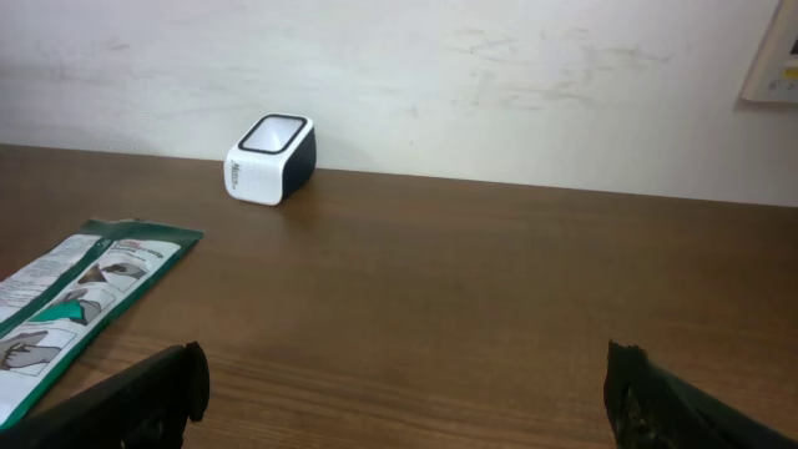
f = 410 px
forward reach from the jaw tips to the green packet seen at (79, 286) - 0.224 metres
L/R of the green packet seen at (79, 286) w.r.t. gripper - left
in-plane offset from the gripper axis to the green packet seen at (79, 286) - left 0.280 metres, down 0.126 metres
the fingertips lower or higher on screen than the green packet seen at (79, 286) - lower
